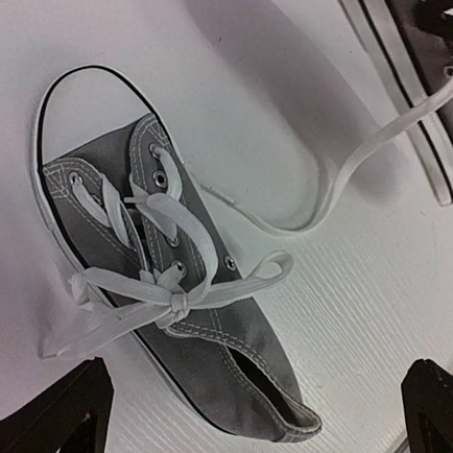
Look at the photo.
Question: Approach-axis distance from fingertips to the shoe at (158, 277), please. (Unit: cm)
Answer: 6.8 centimetres

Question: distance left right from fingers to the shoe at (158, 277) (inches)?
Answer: 1.9 inches left

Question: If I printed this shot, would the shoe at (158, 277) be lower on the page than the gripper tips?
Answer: no

